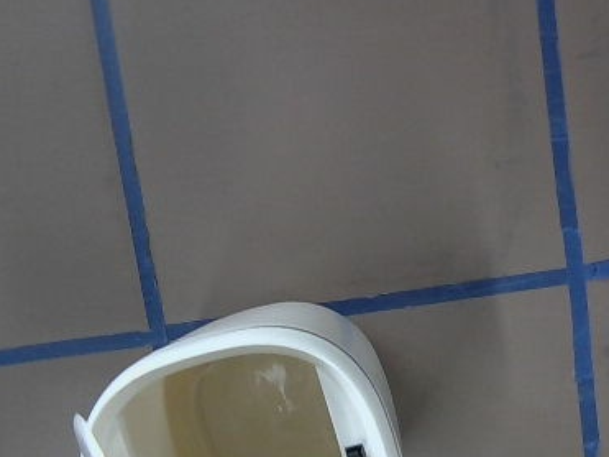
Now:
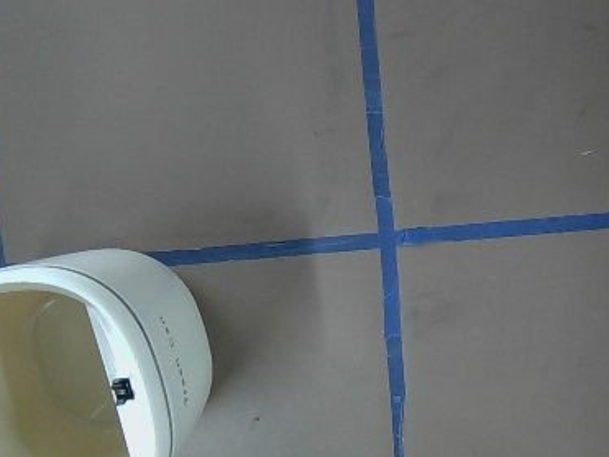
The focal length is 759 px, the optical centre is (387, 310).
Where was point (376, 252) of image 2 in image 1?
[564, 288]
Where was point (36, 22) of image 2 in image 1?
[197, 65]
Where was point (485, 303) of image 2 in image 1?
out of view
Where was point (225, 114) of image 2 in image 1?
[399, 150]
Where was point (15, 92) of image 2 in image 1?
[175, 141]
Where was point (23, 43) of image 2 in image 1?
[183, 89]
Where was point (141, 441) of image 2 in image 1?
out of view
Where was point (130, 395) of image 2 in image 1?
out of view
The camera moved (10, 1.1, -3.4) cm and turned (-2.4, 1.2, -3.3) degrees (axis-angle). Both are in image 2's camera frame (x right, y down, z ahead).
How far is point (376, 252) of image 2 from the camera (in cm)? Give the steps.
In image 1: (564, 288)
Lens distortion: small
Without the rotation = (564, 288) rotated by (2.4, -1.2, 3.3) degrees = (550, 266)
Shift in x = 550 - 376 = 174 px
Pixels from centre = 550 - 387 = 163 px
Depth = (focal length · move right - pixels from centre · move ahead) / shift = (759 · 10 - 163 · (-3.4)) / 174 = (7590 - (-554.2)) / 174 = 8144.2 / 174 = 46.8 cm
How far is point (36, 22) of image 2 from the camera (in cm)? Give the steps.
In image 1: (197, 65)
Lens distortion: small
Without the rotation = (197, 65) rotated by (2.4, -1.2, 3.3) degrees = (193, 17)
Shift in x = 193 - 36 = 157 px
Pixels from centre = 193 - 387 = -194 px
Depth = (focal length · move right - pixels from centre · move ahead) / shift = (759 · 10 - (-194) · (-3.4)) / 157 = (7590 - 659.6) / 157 = 6930.4 / 157 = 44.1 cm
